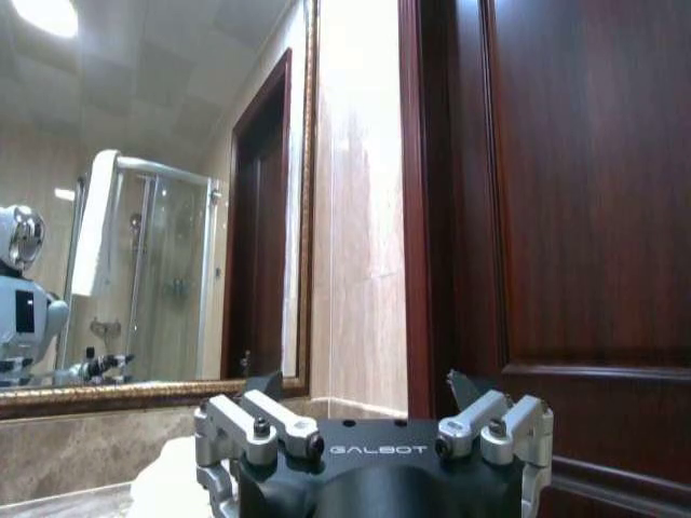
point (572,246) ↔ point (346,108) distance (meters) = 0.77
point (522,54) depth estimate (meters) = 0.83
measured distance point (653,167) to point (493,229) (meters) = 0.30
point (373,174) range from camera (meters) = 1.06
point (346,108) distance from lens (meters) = 1.20
